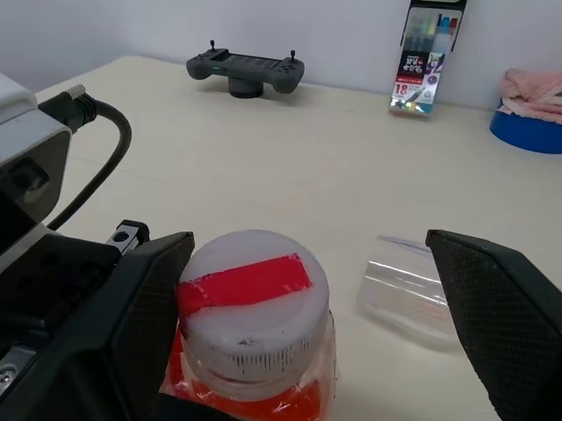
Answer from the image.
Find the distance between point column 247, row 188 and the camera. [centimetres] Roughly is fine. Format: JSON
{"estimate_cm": 41}
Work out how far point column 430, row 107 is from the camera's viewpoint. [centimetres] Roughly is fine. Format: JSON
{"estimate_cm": 55}
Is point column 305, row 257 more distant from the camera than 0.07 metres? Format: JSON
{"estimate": true}
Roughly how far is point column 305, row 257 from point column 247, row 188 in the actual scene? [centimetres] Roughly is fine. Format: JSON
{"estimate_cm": 33}
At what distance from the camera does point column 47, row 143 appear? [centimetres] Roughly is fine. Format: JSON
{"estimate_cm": 10}
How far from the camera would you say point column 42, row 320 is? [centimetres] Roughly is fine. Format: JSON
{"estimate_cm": 10}
